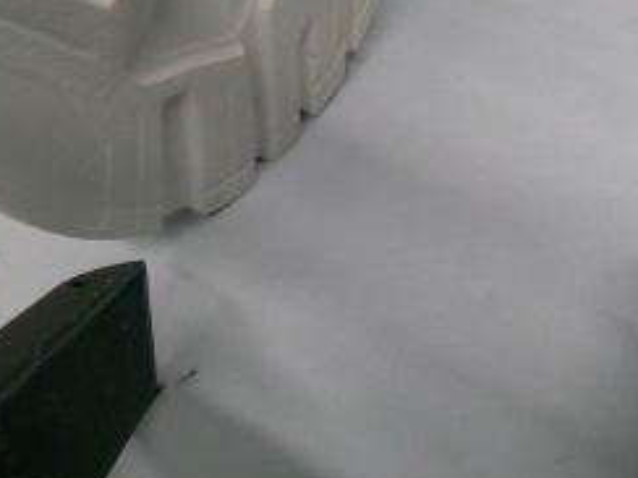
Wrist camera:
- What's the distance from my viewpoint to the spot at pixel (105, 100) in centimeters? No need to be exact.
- It's 8 cm away.
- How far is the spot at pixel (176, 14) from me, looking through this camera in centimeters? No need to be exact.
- About 8 cm from the camera.
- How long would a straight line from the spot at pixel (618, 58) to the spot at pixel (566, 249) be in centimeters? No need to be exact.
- 5 cm
